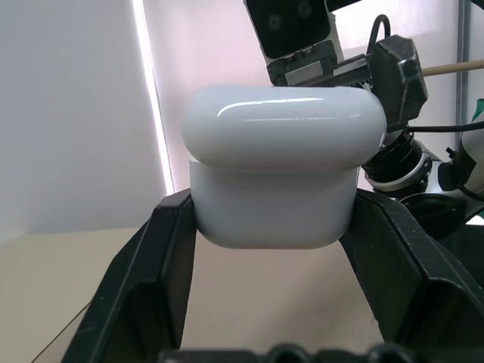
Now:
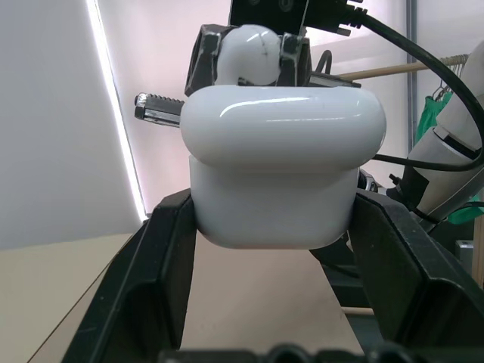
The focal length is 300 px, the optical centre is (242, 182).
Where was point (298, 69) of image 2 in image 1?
moved
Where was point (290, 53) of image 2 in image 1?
moved
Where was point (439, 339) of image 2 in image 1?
on the gripper
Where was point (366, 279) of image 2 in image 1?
on the gripper
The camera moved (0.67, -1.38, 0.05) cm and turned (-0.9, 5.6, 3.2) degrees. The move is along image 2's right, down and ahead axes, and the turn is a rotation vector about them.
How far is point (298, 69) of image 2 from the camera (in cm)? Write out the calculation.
Same point in image 1: it moved, so can't triangulate
Depth by eye ~ 9.3 cm
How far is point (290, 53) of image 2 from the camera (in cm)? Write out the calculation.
Same point in image 1: it moved, so can't triangulate
Depth by eye ~ 8.8 cm
